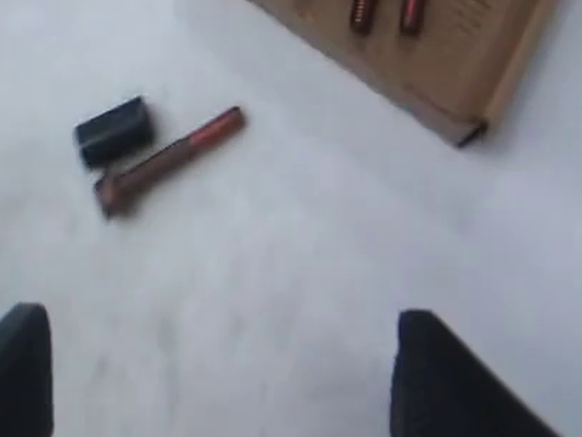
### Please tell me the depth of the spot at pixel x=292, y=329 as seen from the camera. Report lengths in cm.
It's roughly 29.0 cm from the lens.

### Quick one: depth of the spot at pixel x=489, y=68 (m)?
Maybe 0.279 m.

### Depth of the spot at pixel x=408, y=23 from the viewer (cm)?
Its depth is about 27.2 cm.

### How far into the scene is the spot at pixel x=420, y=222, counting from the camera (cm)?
Somewhere near 29.2 cm.

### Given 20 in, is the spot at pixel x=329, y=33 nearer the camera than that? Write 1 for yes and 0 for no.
1

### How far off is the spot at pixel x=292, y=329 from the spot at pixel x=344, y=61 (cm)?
Around 11.0 cm.

